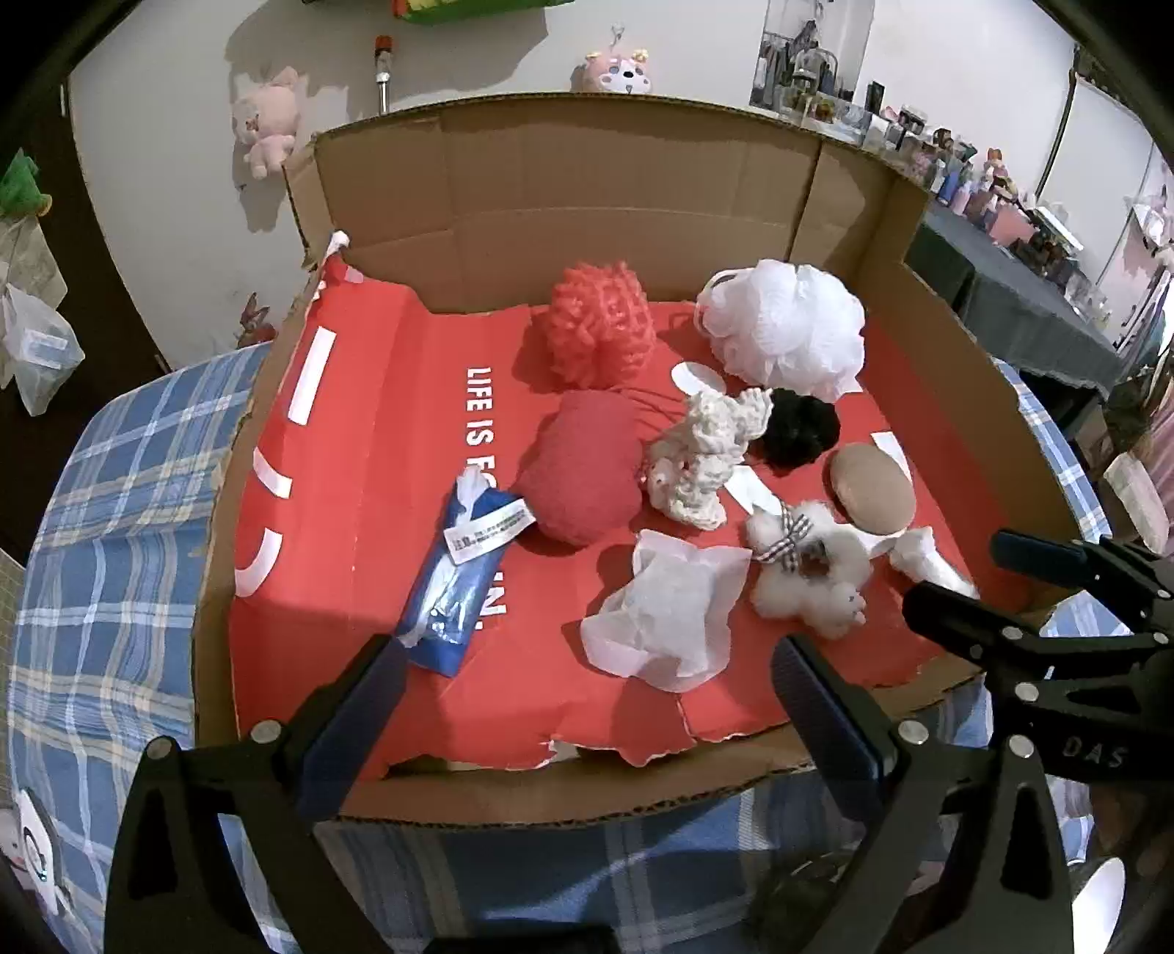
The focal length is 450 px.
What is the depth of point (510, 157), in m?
0.178
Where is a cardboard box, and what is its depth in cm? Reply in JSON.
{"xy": [219, 588], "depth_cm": 10.2}
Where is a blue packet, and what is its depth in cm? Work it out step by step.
Pixel: (459, 588)
Opposite edges: (428, 556), (491, 587)
Size in pixels = sqrt((491 - 428)^2 + (587 - 556)^2) = 70 px
Actual size: about 2.6 cm
Depth = focal length * actual size / size in pixels = 450 * 2.6 / 70 = 16.7 cm
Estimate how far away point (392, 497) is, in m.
0.180
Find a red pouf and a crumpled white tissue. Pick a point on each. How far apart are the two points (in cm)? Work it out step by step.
Red pouf: at (582, 468), depth: about 16.6 cm
Crumpled white tissue: at (665, 618), depth: about 15.0 cm
Offset across the image: about 6.0 cm
Depth offset = 16.6 - 15.0 = 1.6 cm
Distance = sqrt(offset across the image^2 + depth offset^2) = sqrt(6.0^2 + 1.6^2) = 6.2 cm
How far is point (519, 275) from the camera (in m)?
0.244
